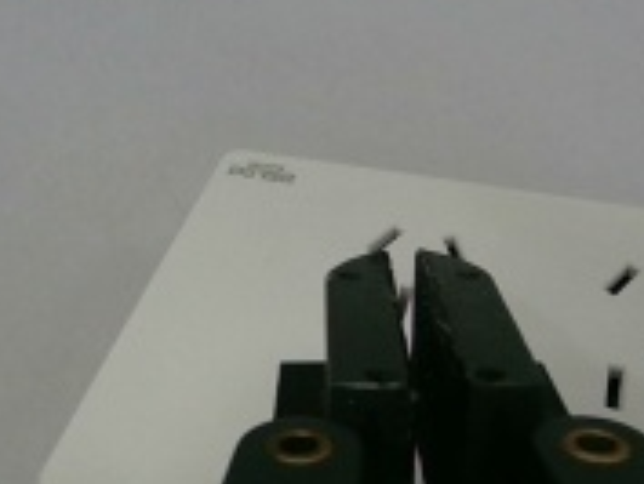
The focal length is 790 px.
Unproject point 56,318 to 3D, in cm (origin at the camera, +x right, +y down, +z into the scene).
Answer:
(-5.9, 1.7, 17.7)

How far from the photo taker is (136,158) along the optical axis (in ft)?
0.695

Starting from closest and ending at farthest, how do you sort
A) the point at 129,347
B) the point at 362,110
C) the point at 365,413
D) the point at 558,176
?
the point at 365,413, the point at 129,347, the point at 558,176, the point at 362,110

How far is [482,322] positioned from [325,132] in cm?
13.3

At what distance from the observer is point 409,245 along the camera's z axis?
150 millimetres

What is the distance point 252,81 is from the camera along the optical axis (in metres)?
0.230

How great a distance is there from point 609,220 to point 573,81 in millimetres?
80

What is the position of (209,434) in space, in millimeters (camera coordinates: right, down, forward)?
(-18, 31, 127)

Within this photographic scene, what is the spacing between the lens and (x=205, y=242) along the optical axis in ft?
0.512

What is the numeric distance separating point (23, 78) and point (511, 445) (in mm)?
211

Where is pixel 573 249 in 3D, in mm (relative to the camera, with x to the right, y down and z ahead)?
(46, 1, 145)

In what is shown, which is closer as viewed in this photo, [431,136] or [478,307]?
[478,307]

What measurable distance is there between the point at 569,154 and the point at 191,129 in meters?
0.100

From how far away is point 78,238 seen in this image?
7.61 inches

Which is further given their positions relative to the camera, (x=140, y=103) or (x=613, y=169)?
(x=140, y=103)

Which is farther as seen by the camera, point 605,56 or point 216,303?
point 605,56

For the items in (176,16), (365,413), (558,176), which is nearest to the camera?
(365,413)

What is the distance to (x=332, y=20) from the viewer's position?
248 mm

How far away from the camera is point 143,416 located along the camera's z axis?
0.131 m

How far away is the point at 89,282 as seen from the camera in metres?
0.183

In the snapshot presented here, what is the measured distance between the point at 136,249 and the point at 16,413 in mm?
47

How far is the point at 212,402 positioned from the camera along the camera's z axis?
131mm

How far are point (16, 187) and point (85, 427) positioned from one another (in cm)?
9.9
